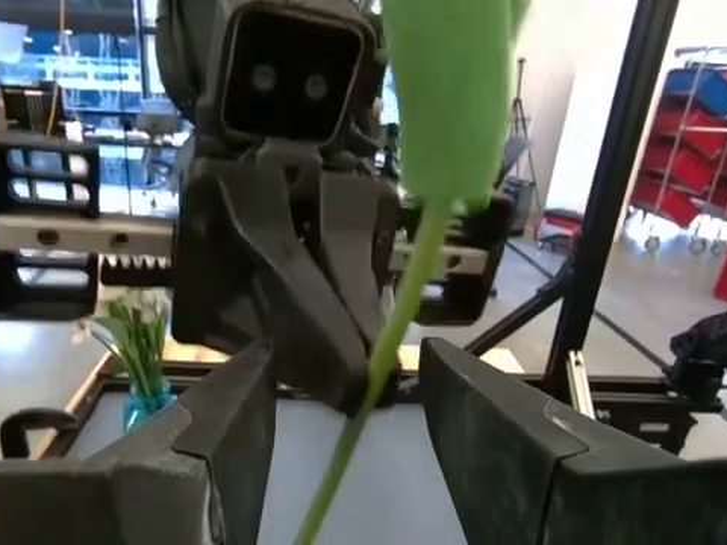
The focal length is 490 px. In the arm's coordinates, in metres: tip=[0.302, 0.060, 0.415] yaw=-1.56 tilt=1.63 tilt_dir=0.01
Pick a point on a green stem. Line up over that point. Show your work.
Green stem: at (438, 214)
Going straight down, the gripper lands at: (348, 362)
Offset right in the image ≈ 0.009 m
Offset up in the image ≈ -0.028 m (as if seen from straight overhead; perspective puts the point's pixel above the landing spot)
Image right, in the arm's axes = (cos(yaw), sin(yaw)) = (cos(-1.56), sin(-1.56)) = (0.011, -1.000)
Image up, in the arm's axes = (-sin(yaw), cos(yaw)) = (1.000, 0.011)
Move = offset right × image right + offset up × image up = 0.009 × (0.011, -1.000) + (-0.028) × (1.000, 0.011) = (-0.028, -0.009) m
Target = tip + move = (0.302, 0.060) + (-0.028, -0.009) = (0.274, 0.051) m
Length of the move = √((-0.028)² + (-0.009)²) = 0.029 m
Lined up before moving (within 0.02 m)? 0.029 ≥ 0.02, so no
